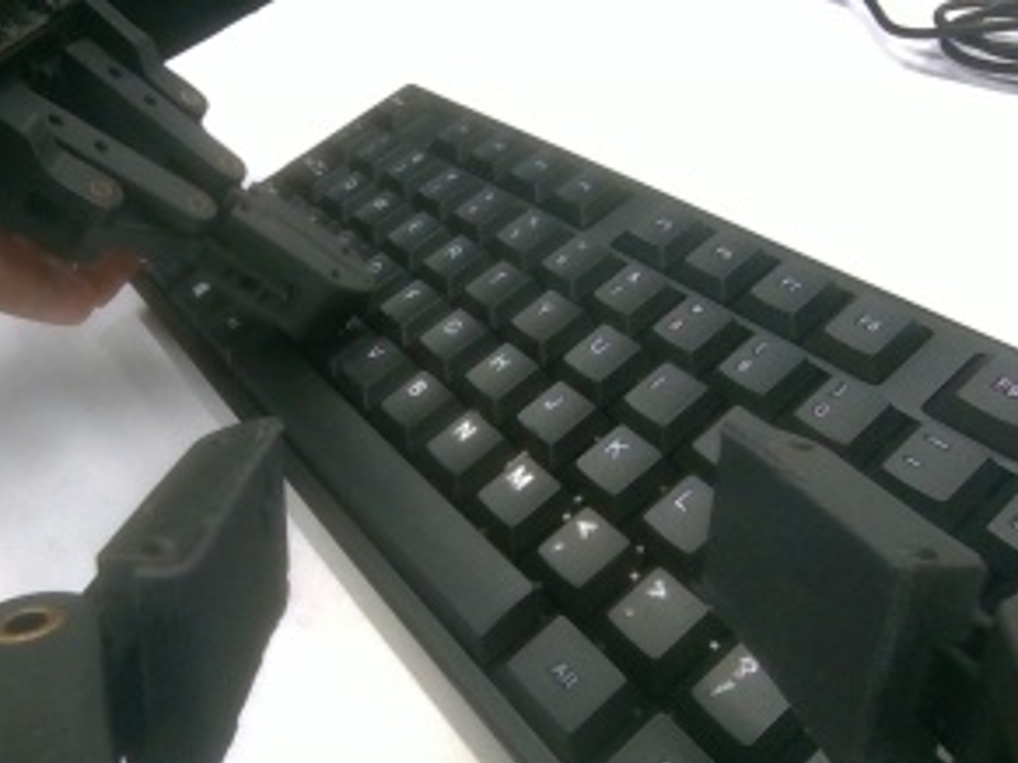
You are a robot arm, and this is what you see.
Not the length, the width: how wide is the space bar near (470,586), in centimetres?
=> 1.6
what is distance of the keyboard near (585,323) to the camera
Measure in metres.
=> 0.185
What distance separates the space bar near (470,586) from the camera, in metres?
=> 0.150
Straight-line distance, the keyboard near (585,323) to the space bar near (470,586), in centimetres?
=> 7.3
